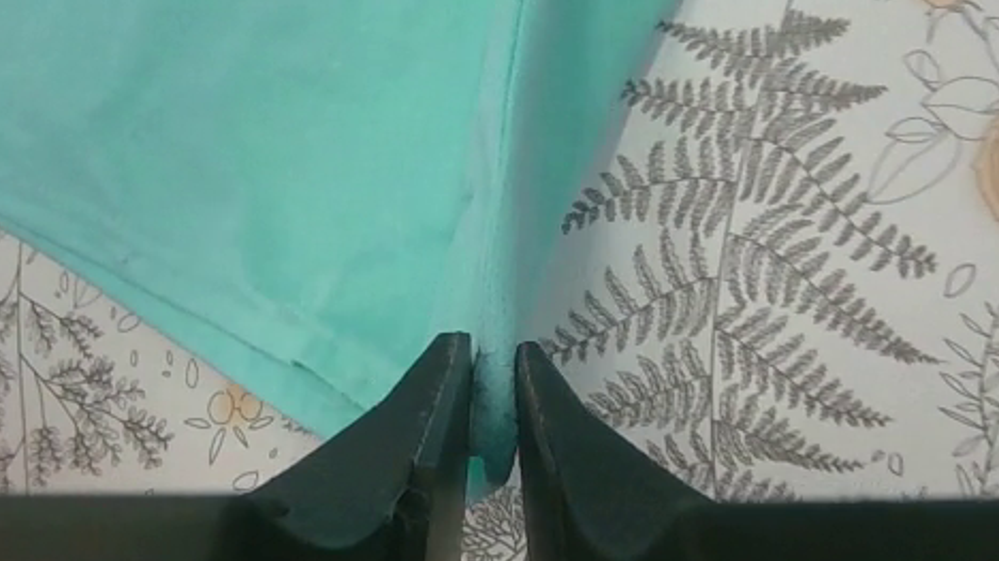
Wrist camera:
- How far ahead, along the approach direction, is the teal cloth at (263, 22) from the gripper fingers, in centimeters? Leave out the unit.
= 13.3
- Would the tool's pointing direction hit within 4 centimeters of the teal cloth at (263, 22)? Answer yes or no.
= no
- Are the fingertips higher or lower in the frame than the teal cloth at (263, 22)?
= lower
